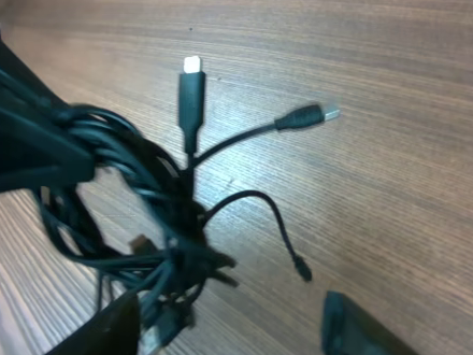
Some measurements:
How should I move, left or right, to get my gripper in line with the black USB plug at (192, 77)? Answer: Left
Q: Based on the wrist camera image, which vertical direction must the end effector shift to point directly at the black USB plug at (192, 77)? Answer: Up
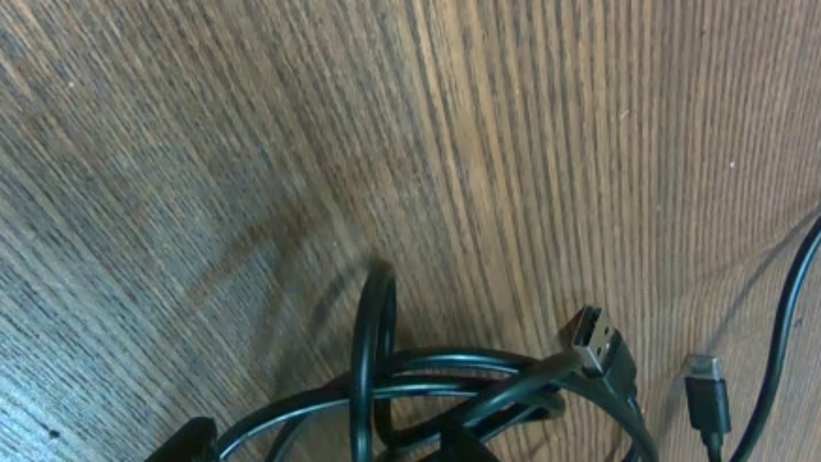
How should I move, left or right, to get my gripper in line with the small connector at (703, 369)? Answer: Right
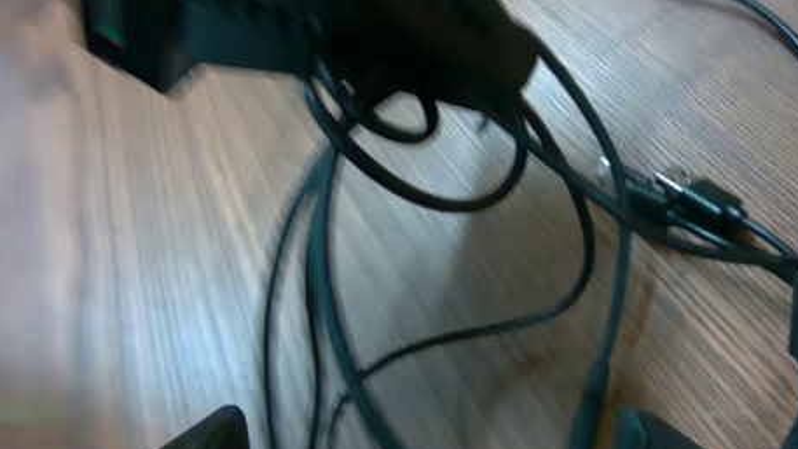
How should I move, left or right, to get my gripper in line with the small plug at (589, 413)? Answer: Right
